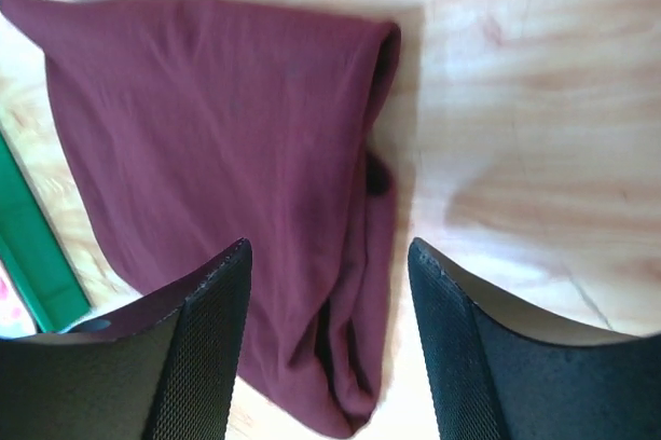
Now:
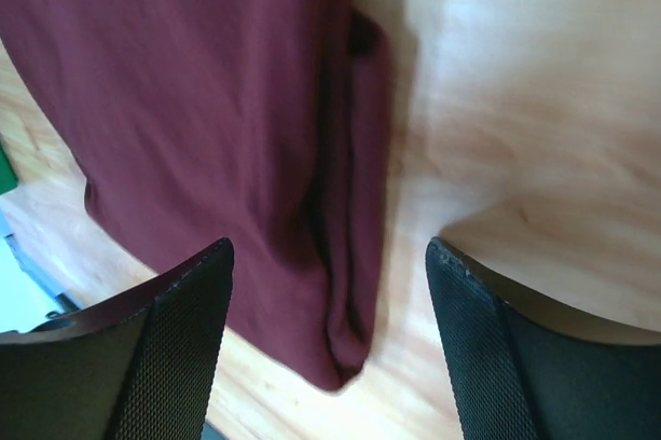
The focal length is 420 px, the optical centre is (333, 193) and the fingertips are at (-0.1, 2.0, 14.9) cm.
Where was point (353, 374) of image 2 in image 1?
[362, 423]
